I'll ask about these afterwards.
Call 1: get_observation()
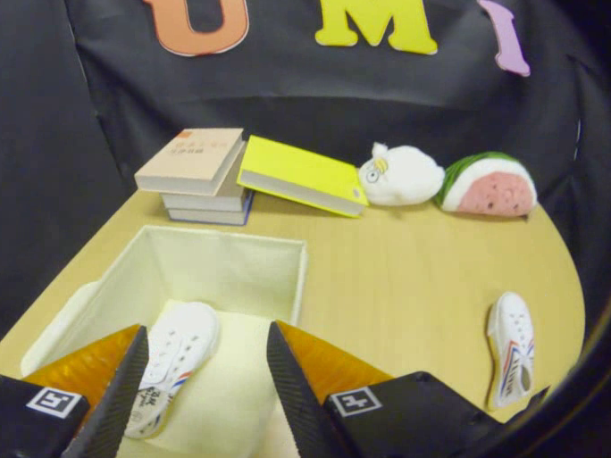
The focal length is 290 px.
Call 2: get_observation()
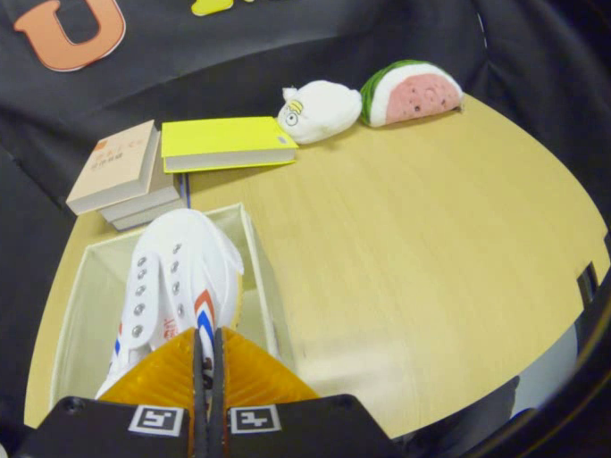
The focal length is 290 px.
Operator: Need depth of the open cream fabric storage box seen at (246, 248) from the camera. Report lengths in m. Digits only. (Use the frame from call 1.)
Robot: 0.301
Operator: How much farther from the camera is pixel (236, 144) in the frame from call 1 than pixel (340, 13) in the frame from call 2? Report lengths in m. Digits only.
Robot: 0.211
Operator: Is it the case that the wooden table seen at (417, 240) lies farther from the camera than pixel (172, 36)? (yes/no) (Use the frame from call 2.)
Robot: no
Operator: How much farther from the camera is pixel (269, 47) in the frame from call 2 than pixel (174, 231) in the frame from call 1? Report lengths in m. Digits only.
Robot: 0.163
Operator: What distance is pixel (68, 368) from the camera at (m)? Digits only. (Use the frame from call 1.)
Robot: 0.072
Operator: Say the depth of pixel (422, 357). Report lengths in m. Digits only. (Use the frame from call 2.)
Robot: 0.180
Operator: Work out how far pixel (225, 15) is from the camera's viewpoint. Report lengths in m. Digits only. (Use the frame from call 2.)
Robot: 0.380
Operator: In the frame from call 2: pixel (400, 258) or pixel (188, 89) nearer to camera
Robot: pixel (400, 258)
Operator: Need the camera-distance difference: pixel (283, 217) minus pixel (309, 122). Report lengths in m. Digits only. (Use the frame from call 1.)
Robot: -0.228
